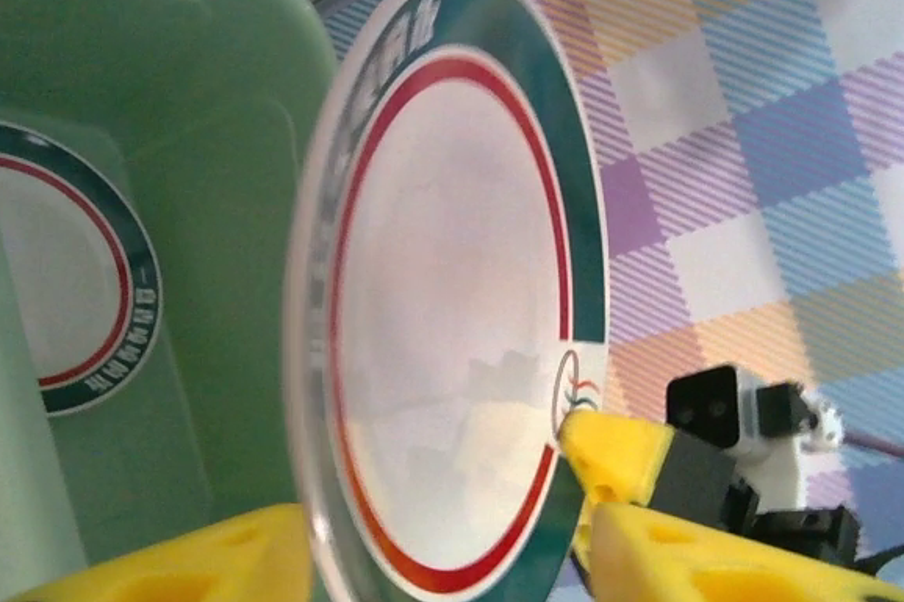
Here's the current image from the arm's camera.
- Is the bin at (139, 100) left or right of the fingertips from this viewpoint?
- left
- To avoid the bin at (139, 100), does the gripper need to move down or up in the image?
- down
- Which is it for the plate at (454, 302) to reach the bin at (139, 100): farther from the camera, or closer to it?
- farther
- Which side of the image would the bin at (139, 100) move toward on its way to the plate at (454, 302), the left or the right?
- right
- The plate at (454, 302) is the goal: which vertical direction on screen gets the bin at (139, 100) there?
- down
